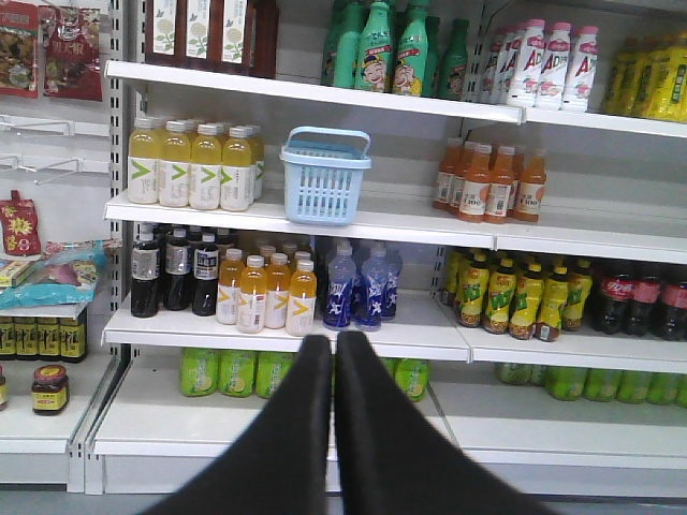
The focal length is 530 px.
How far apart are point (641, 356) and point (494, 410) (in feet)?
1.348

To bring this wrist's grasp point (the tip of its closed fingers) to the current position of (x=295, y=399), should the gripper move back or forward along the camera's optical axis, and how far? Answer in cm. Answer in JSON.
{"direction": "back", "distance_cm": 3.0}

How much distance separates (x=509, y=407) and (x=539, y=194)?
62.2 cm

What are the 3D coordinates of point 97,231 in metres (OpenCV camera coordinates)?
(-0.583, -0.013, 1.348)

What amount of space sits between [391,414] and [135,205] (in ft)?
3.385

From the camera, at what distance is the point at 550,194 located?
1.612 meters

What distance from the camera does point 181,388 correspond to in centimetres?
128.3

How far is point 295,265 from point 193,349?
12.25 inches

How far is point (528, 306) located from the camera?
1209mm

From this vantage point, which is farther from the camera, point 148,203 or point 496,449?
point 496,449

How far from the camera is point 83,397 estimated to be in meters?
1.260

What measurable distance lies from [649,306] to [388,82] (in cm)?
99.2

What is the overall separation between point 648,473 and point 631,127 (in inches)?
36.74

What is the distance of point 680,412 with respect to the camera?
5.321ft

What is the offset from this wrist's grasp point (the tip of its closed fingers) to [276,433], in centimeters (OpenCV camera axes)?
(-0.8, -0.1, -4.1)

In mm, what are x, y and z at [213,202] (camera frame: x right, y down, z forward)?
(-226, -67, 1043)

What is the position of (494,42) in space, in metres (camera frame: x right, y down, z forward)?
(0.448, -0.523, 1.435)

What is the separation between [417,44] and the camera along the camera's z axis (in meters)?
1.154

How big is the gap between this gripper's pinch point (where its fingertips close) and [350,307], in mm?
1053

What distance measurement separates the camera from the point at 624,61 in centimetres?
143.7

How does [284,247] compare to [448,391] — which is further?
[448,391]

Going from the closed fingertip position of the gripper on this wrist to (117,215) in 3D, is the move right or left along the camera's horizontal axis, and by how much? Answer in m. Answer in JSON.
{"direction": "left", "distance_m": 0.401}

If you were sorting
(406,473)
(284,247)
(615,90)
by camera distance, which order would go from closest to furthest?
(406,473) < (284,247) < (615,90)

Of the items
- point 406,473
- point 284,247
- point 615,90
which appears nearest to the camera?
point 406,473

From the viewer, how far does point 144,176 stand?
1029 mm

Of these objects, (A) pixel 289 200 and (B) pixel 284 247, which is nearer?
(A) pixel 289 200

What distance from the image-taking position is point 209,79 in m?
1.003
